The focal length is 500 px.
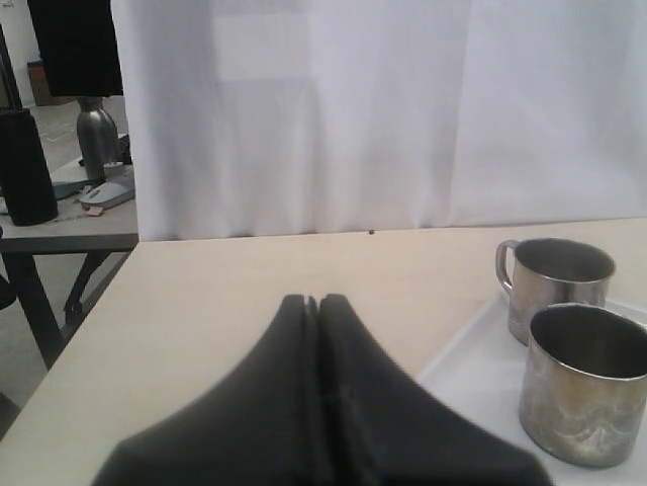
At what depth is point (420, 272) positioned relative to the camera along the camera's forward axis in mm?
588

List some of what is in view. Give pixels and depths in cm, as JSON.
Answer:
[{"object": "tray", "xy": [470, 380], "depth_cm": 41.7}, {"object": "mugs", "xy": [585, 380], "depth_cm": 30.5}, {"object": "side table", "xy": [61, 217], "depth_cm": 80.0}]

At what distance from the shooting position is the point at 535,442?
0.356 metres

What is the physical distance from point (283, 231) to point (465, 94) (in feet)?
0.980

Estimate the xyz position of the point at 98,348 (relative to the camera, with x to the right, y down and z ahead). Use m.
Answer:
(-0.212, 0.122, 0.477)

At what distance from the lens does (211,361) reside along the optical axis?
1.480 feet

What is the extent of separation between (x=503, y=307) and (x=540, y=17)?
1.141 ft

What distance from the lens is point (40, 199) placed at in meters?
0.785

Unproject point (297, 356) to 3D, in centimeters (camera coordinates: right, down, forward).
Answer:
(-0.4, 2.3, 8.6)

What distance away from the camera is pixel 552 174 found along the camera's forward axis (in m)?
0.680

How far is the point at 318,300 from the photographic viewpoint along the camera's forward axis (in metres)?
0.111

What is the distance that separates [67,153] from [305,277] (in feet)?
11.307

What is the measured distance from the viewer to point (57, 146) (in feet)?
12.128

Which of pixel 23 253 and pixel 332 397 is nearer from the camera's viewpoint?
pixel 332 397

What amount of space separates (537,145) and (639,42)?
0.165 meters

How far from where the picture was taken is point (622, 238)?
653 mm

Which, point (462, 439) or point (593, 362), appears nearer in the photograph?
point (462, 439)

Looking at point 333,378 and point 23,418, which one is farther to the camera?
point 23,418
